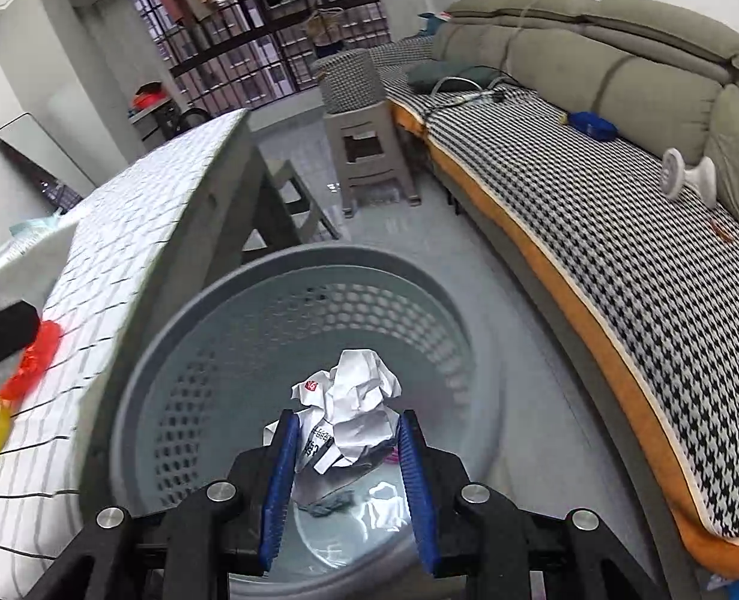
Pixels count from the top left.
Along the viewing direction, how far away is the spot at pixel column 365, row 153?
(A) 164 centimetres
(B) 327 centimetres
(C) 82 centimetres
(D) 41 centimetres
(A) 164 centimetres
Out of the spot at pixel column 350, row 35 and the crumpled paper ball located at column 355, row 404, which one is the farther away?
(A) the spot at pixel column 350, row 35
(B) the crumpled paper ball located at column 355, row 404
(A) the spot at pixel column 350, row 35
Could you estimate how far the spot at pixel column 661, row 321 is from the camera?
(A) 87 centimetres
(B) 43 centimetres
(B) 43 centimetres
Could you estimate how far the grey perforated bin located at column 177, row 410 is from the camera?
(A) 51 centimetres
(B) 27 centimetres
(B) 27 centimetres
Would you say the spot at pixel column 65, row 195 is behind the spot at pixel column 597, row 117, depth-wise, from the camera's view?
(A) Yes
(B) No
(A) Yes
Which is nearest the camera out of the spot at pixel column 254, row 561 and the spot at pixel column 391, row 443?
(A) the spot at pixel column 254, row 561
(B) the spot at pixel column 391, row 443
(A) the spot at pixel column 254, row 561
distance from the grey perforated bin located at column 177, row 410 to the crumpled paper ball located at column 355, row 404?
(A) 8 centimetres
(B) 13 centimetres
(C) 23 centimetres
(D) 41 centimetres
(C) 23 centimetres
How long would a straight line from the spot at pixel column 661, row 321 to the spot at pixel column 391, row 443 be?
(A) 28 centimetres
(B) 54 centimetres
(B) 54 centimetres
